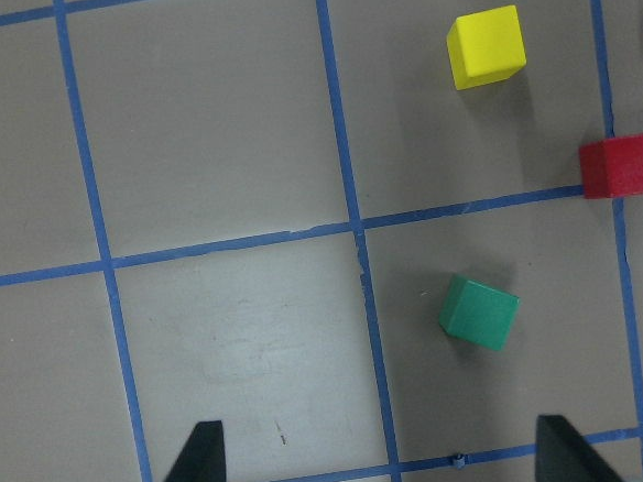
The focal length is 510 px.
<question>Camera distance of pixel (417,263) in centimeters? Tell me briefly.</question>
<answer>47.5 cm.</answer>
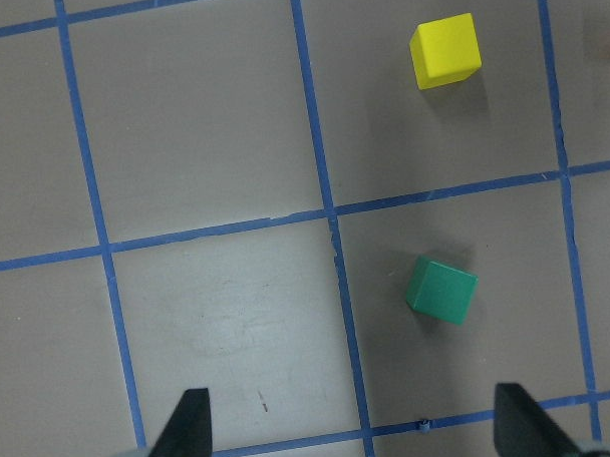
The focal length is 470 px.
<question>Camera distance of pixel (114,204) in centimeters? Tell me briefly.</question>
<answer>48.6 cm.</answer>
